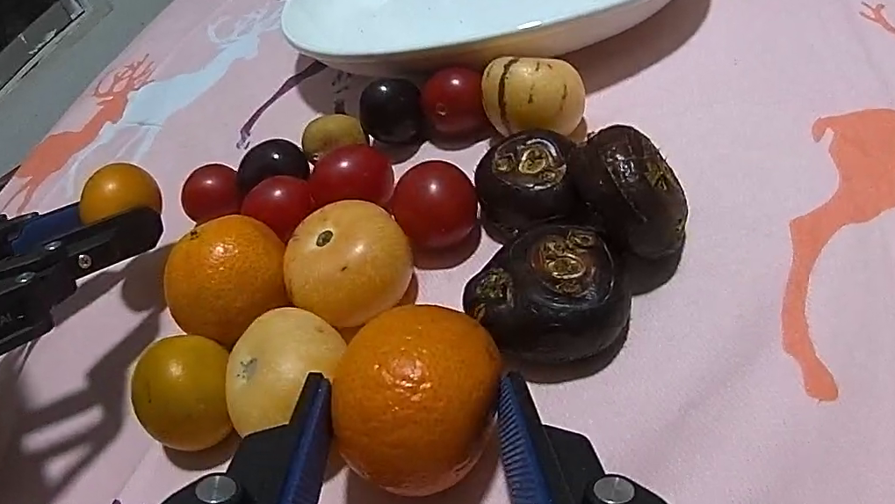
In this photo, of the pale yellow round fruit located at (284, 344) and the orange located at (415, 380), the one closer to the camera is the orange.
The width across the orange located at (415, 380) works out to 1.4 inches.
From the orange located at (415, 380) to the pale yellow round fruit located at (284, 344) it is 1.8 inches.
